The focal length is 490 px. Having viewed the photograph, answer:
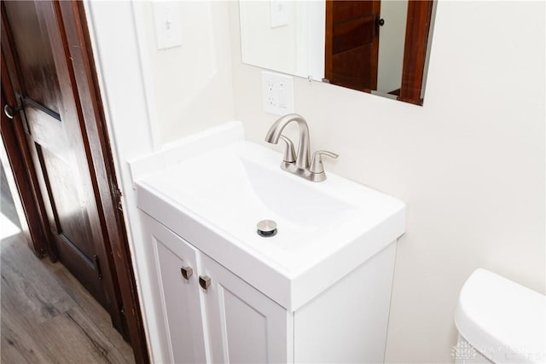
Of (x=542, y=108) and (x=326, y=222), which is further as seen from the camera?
(x=326, y=222)

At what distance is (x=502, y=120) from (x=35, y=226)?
7.23ft

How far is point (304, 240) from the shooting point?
1.24 m

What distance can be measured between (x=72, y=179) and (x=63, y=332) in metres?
0.68

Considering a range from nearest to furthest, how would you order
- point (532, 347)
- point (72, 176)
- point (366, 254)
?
point (532, 347) < point (366, 254) < point (72, 176)

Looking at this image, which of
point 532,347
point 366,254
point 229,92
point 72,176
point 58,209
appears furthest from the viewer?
point 58,209

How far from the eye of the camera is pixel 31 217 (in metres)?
2.39

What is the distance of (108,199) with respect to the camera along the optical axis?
56.9 inches

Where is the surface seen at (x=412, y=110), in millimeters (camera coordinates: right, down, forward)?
(318, -163, 1109)

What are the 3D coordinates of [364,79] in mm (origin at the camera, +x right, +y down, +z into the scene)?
(223, -249, 1182)

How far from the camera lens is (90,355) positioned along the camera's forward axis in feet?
6.35

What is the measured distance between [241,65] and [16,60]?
0.99 m

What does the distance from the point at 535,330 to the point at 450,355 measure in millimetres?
385

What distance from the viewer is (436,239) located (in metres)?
1.18

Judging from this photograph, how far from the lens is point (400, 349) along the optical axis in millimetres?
1415

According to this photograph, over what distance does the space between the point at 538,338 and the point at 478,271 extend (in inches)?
8.0

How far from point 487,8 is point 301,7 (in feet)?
1.69

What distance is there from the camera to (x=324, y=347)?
1.17 m

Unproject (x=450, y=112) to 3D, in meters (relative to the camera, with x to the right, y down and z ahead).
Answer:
(0.38, -0.15, 1.04)

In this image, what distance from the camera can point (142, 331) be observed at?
1.68 metres

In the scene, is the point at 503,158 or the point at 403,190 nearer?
the point at 503,158

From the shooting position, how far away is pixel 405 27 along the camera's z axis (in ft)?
3.50

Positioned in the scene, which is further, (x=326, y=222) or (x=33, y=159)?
(x=33, y=159)
